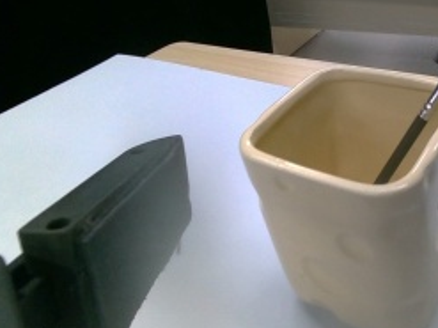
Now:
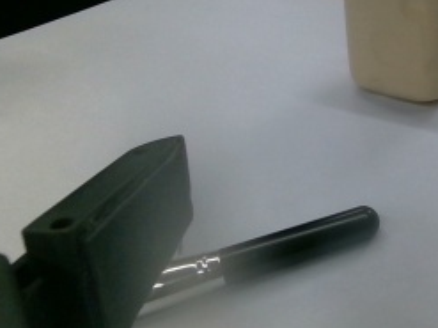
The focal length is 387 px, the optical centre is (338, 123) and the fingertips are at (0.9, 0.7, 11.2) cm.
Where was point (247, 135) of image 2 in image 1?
out of view
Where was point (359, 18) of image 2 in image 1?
[281, 234]
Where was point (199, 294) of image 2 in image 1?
out of view
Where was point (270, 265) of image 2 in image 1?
out of view
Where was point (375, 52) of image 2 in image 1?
[312, 276]
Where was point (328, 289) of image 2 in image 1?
out of view
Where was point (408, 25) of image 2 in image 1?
[352, 266]
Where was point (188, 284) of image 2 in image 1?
out of view
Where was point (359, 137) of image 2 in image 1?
out of view
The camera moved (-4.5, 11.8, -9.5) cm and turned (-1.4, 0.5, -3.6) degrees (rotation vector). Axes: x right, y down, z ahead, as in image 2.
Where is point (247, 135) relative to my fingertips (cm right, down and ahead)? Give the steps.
Same point in image 1: out of view, so can't triangulate
Estimated depth ~ 27.8 cm
Right of the camera = (x - centre x) * depth / focal length = (247 - 338) * 27.8 / 387 = -6.5 cm
Down from the camera = (y - centre y) * depth / focal length = (135 - 123) * 27.8 / 387 = 0.9 cm
From the fingertips = (right, down, depth) - fingertips = (-6.5, 0.9, 27.8) - (0.9, 0.7, 11.2) = (-7.4, 0.2, 16.6) cm
Between the fingers? no
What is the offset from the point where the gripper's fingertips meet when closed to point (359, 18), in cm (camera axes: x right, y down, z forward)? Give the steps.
Same point in image 1: (281, 234)
Lens distortion: small
Without the rotation = (281, 234) rotated by (1.4, -0.5, 3.6) degrees = (271, 220)
Disparity in y = 220 - 18 = 202 px
Pixels from centre = 220 - 123 = 97 px
Depth = (focal length * move down - pixels from centre * move ahead) / disparity = (387 * 11.8 - 97 * (-9.5)) / 202 = (4566.6 - (-921.5)) / 202 = 5488.1 / 202 = 27.2 cm
Right of the camera = (x - centre x) * depth / focal length = (359 - 338) * 27.2 / 387 = 1.5 cm
Down from the camera = (y - centre y) * depth / focal length = (18 - 123) * 27.2 / 387 = -7.4 cm
From the fingertips = (right, down, depth) - fingertips = (1.5, -7.4, 27.2) - (0.9, 0.7, 11.2) = (0.6, -8.1, 16.0) cm
Between the fingers? no
